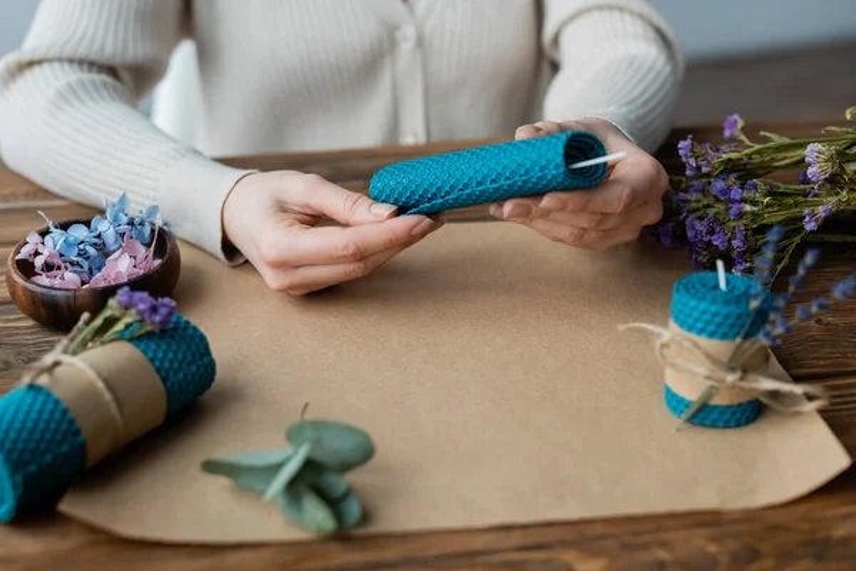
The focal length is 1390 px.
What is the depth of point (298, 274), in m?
0.930
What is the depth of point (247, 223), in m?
0.960
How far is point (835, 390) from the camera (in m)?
0.835
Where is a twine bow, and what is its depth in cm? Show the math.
Position in the image: (731, 373)
Opposite edges: (619, 329), (821, 407)
Span in pixels = √((821 - 619)² + (407 - 329)²) = 217 px
Actual span ≈ 12.0 cm
Distance = focal length · actual span / span in pixels = 1390 · 12.0 / 217 = 76.9 cm
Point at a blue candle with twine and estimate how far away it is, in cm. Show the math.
Position in the image: (715, 346)
Opposite edges: (708, 426), (722, 271)
Span in pixels = √((722 - 708)² + (426 - 271)²) = 156 px
Actual span ≈ 8.5 cm
Distance = focal length · actual span / span in pixels = 1390 · 8.5 / 156 = 75.7 cm
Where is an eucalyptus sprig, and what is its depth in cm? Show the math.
Position in the image: (304, 474)
Opposite edges: (201, 468), (367, 461)
Span in pixels = √((367 - 201)² + (468 - 461)²) = 166 px
Actual span ≈ 8.7 cm
Distance = focal length · actual span / span in pixels = 1390 · 8.7 / 166 = 72.8 cm
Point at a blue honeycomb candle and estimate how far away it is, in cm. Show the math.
Position in the image: (490, 174)
Opposite edges: (370, 191), (604, 154)
Span in pixels = √((604 - 370)² + (191 - 154)²) = 237 px
Actual span ≈ 15.0 cm
Distance = focal length · actual span / span in pixels = 1390 · 15.0 / 237 = 88.0 cm
